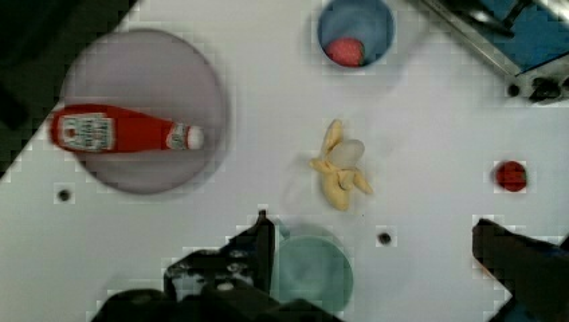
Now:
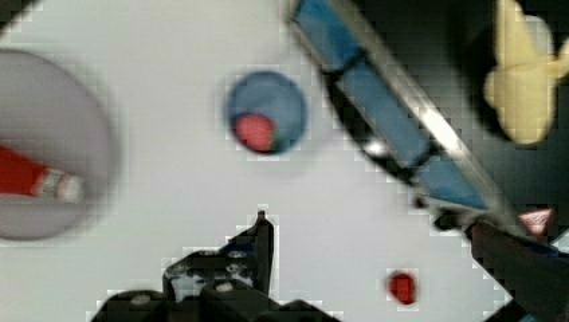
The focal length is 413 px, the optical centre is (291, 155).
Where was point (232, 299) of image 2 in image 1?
on the gripper
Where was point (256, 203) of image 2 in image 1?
hidden
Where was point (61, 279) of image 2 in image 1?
out of view
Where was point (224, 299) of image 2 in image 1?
on the gripper
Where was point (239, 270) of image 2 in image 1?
on the gripper
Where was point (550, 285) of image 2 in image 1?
on the gripper
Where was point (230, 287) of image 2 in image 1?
on the gripper
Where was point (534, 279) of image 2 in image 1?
on the gripper
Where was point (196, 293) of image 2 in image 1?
on the gripper
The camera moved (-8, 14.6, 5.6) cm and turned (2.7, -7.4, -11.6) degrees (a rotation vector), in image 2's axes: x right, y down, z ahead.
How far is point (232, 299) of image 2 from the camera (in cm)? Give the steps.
In image 1: it moves with the camera, so can't triangulate
Depth by eye ≈ 9.5 cm
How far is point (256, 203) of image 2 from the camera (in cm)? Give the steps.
In image 1: hidden, so can't triangulate
Depth by eye ≈ 56.5 cm
